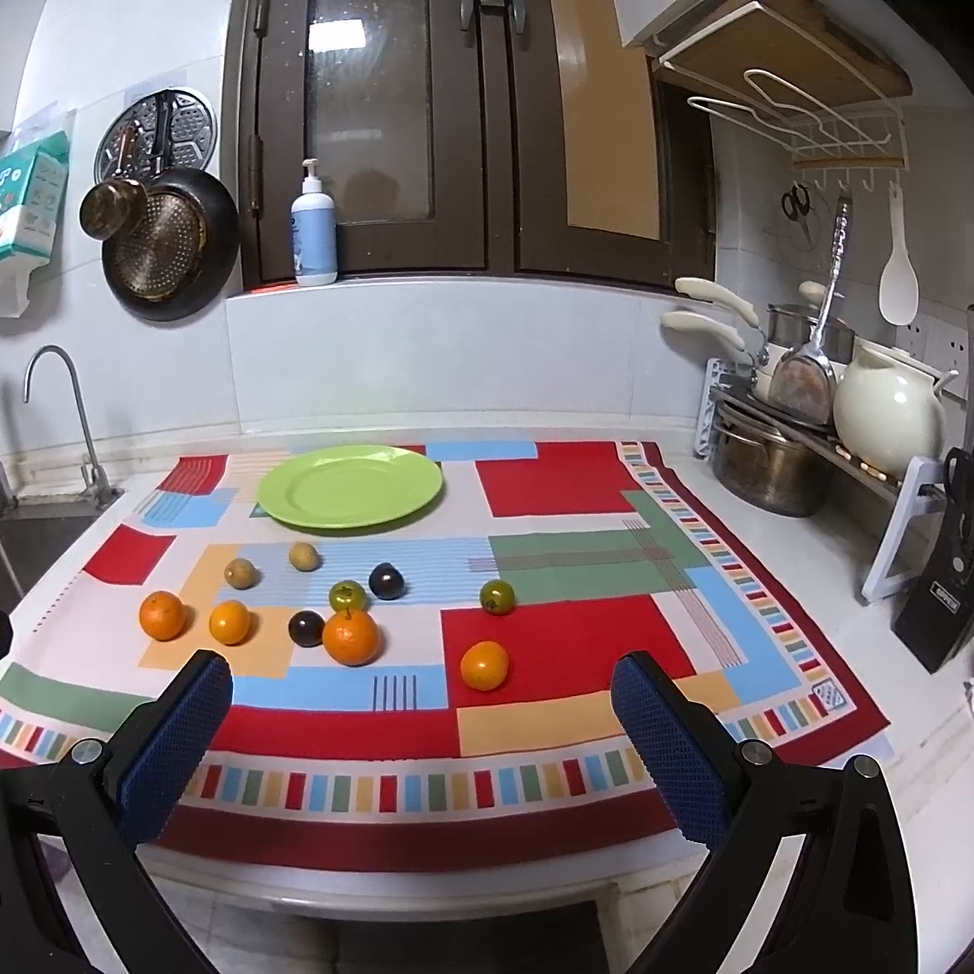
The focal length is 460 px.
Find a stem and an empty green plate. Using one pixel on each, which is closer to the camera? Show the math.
Stem: at (349, 613), depth ≈ 30.9 cm
Empty green plate: at (350, 485), depth ≈ 55.8 cm
Compare the depths: 30.9 < 55.8
Closer: stem
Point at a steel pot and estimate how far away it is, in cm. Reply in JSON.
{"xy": [768, 469], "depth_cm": 47.3}
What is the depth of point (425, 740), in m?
0.256
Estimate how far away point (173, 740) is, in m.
0.074
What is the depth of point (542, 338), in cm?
58.6
